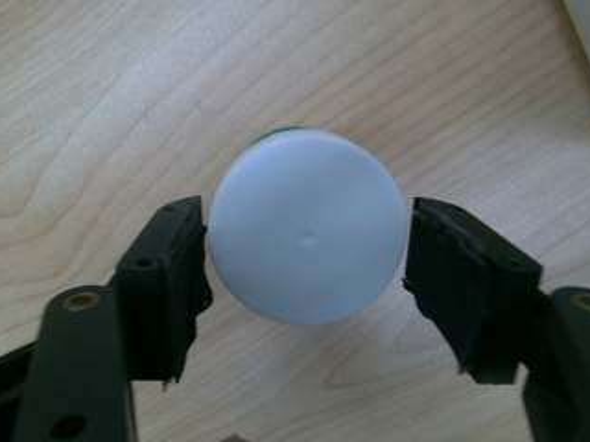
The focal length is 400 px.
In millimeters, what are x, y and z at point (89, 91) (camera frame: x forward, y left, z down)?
(121, 65, -41)

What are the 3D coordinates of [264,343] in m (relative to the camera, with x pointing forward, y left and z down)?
(0.147, 0.011, 0.045)

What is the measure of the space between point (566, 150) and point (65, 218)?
0.546ft

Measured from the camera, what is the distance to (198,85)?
0.122m

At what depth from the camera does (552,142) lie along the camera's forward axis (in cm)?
13.2

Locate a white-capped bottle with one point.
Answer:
[306,240]

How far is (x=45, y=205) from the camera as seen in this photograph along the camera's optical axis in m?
0.130

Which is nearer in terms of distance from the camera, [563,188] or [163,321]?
[163,321]

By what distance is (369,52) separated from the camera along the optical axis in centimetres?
12.3

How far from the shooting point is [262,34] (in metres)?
0.120

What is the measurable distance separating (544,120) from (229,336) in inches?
5.00

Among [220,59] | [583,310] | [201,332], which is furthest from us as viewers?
[201,332]

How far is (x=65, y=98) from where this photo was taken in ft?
0.398

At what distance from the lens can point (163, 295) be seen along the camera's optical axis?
6.9 centimetres

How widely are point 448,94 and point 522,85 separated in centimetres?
2.2

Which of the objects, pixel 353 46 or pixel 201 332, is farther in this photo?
pixel 201 332

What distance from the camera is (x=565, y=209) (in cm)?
13.8
